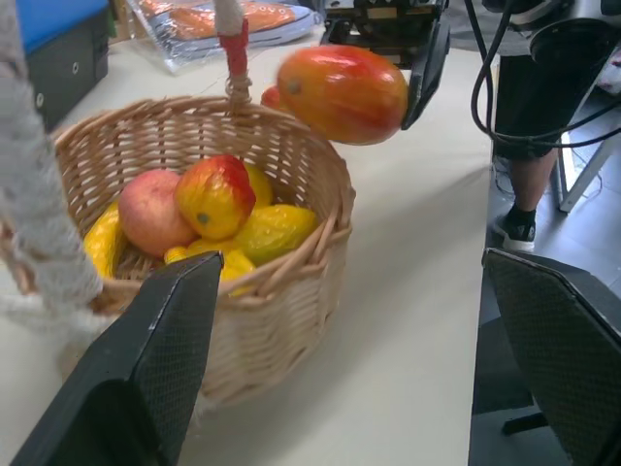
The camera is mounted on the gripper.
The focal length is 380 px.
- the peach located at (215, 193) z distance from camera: 23.4 cm.
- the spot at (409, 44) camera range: 24.3 cm.
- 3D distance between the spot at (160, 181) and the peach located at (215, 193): 6.1 cm.
